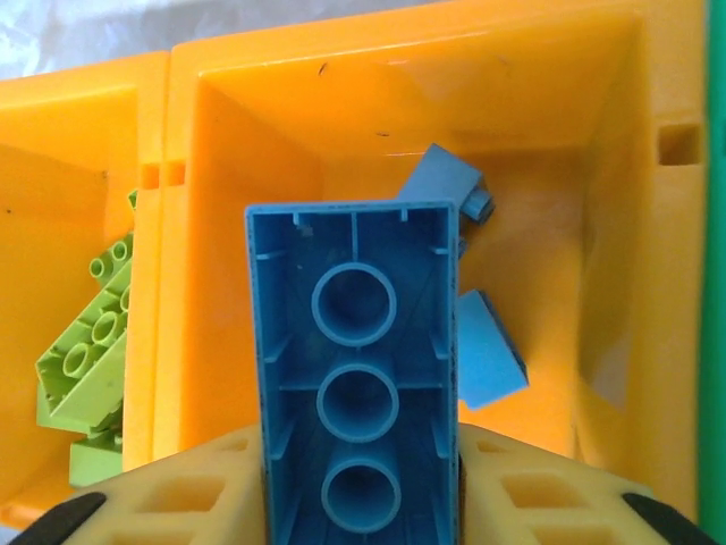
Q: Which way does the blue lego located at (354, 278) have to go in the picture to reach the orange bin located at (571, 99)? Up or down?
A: up
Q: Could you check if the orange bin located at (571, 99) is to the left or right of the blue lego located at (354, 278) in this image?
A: right
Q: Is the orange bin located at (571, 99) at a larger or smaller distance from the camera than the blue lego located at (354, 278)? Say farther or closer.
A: farther
